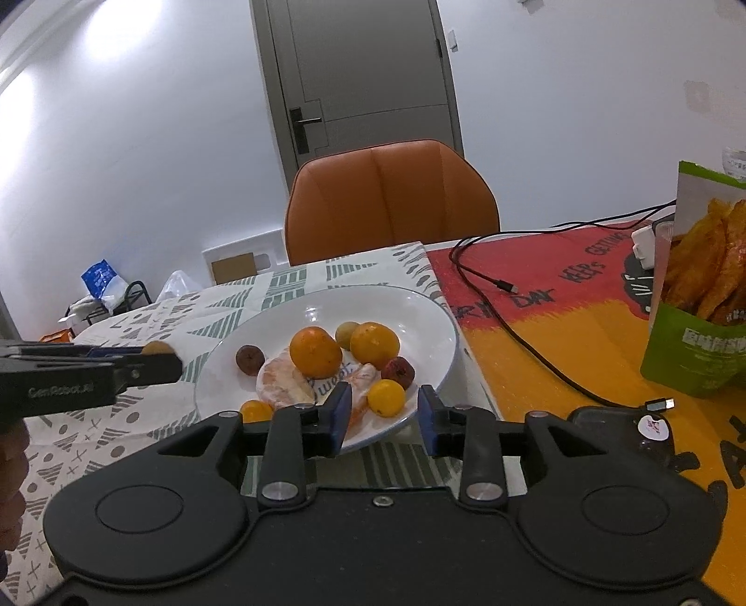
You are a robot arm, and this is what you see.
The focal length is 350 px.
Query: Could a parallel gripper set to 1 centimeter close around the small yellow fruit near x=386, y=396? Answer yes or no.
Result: no
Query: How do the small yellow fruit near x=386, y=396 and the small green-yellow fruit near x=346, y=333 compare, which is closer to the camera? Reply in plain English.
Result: For the small yellow fruit near x=386, y=396 versus the small green-yellow fruit near x=346, y=333, closer to the camera is the small yellow fruit.
